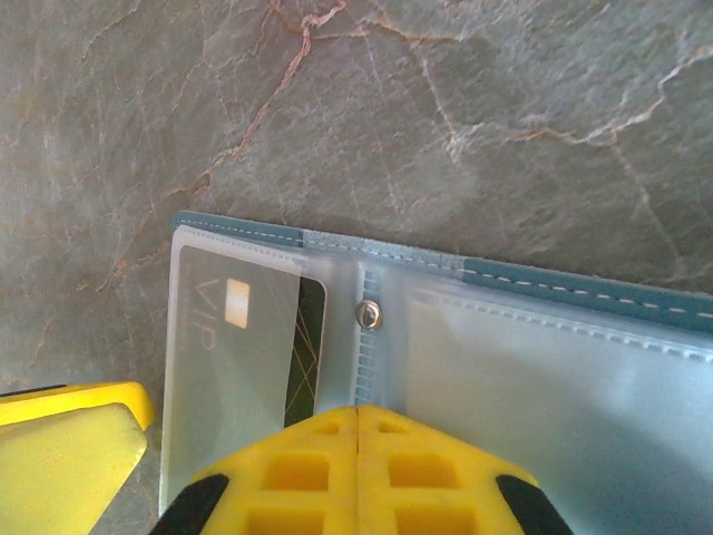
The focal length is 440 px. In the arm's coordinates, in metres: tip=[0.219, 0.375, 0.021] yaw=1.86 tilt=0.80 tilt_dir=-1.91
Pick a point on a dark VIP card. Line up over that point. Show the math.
Dark VIP card: at (241, 323)
Where the gripper would land: (379, 419)
Gap right in the picture ≈ -0.039 m
Gap up in the picture ≈ 0.019 m
Picture right, in the arm's axes = (cos(yaw), sin(yaw)) = (cos(1.86), sin(1.86)) = (-0.285, 0.958)
Picture up, in the arm's axes = (-sin(yaw), cos(yaw)) = (-0.958, -0.285)
Move = gap right × picture right + gap up × picture up = -0.039 × (-0.285, 0.958) + 0.019 × (-0.958, -0.285) = (-0.007, -0.043) m
Goal = tip + move = (0.219, 0.375) + (-0.007, -0.043) = (0.212, 0.332) m
Distance to move = √((-0.007)² + (-0.043)²) = 0.044 m
Lined up to begin with (within 0.02 m)? 0.044 ≥ 0.02, so no
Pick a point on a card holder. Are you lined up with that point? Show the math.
Card holder: at (591, 396)
Where the gripper would land: (379, 419)
Gap right in the picture ≈ 0.044 m
Gap up in the picture ≈ 0.015 m
Picture right, in the arm's axes = (cos(yaw), sin(yaw)) = (cos(1.86), sin(1.86)) = (-0.285, 0.958)
Picture up, in the arm's axes = (-sin(yaw), cos(yaw)) = (-0.958, -0.285)
Move = gap right × picture right + gap up × picture up = 0.044 × (-0.285, 0.958) + 0.015 × (-0.958, -0.285) = (-0.027, 0.038) m
Goal = tip + move = (0.219, 0.375) + (-0.027, 0.038) = (0.192, 0.413) m
Distance to move = √((-0.027)² + 0.038²) = 0.047 m
Lined up (within 0.02 m)? 0.047 ≥ 0.02, so no
